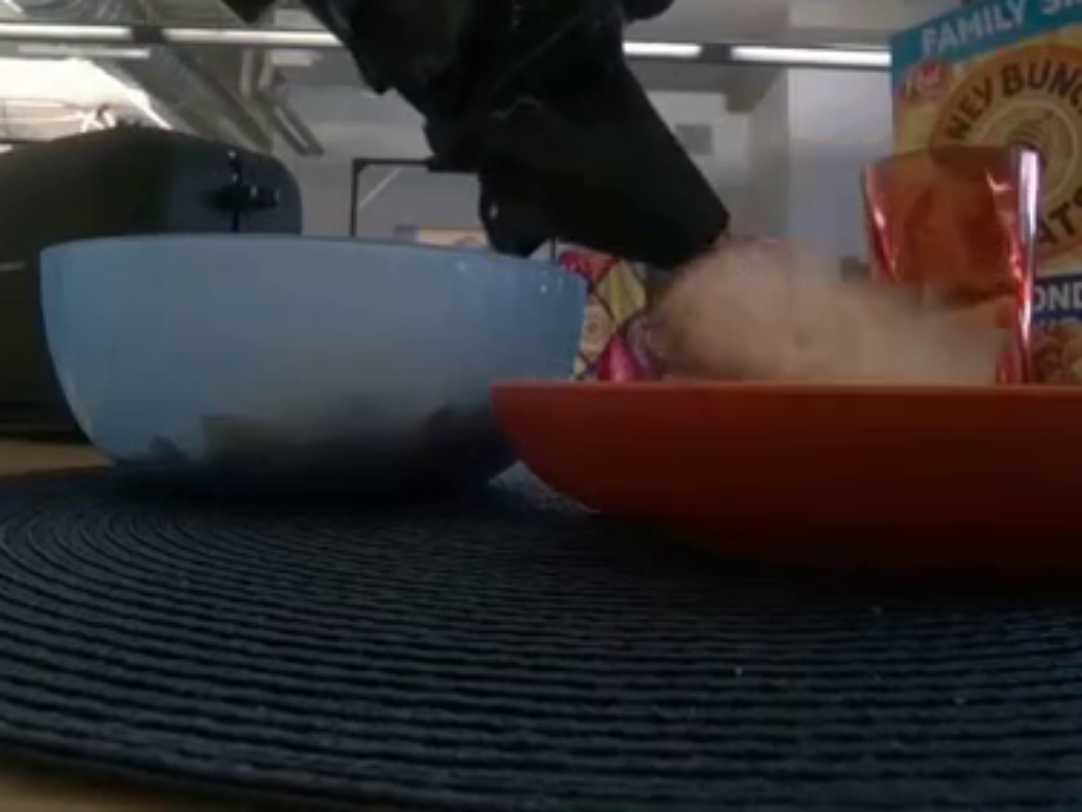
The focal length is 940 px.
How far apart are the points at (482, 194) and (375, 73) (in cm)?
6.3
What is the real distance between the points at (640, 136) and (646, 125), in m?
0.004
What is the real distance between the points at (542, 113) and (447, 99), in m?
0.043
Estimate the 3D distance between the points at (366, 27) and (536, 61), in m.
0.076
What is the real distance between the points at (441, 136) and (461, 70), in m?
0.029
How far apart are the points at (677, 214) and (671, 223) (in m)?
0.003
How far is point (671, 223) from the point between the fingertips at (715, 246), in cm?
2.0
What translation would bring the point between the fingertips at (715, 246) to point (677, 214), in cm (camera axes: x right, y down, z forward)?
-1.3, -0.8, -1.3
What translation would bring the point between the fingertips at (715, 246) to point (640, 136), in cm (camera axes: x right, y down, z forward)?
-2.4, -3.1, -1.0
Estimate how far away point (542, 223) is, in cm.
31.6
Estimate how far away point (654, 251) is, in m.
0.297
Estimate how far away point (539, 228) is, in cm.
32.1
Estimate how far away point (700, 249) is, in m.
0.296
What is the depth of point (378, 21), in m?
0.307
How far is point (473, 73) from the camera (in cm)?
28.5
